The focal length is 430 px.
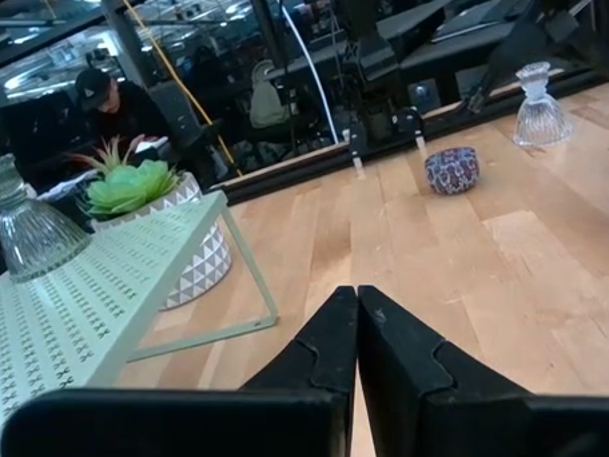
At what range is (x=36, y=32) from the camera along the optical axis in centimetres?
293.3

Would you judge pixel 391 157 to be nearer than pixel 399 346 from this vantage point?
No

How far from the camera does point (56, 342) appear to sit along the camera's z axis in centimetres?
23.2

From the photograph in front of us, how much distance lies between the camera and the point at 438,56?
109.2 cm

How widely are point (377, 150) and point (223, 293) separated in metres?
0.376

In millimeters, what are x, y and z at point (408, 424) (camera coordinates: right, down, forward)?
(16, 30, 65)

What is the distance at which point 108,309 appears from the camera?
0.806ft

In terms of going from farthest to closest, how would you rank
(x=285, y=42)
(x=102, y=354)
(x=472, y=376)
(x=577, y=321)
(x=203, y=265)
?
(x=285, y=42)
(x=203, y=265)
(x=577, y=321)
(x=102, y=354)
(x=472, y=376)

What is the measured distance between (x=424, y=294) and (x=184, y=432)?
36.6cm

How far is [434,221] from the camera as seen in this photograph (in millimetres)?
488

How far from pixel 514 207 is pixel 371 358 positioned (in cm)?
42.2

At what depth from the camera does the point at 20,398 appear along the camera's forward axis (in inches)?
7.62

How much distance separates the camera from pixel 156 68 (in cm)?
295.9

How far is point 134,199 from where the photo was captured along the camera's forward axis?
48.6 cm

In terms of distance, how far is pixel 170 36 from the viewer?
2.863m

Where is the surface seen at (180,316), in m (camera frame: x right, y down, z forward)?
(-0.144, 0.103, 0.509)

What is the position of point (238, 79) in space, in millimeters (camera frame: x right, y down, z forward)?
(-445, -1006, 2927)

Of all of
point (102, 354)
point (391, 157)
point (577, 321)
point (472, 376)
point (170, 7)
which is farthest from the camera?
point (170, 7)

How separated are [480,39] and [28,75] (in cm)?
311.7

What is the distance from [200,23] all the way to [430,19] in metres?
1.996

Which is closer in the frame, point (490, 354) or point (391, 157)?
point (490, 354)

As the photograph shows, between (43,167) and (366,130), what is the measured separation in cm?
310.9

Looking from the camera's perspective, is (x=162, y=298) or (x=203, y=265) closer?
(x=162, y=298)
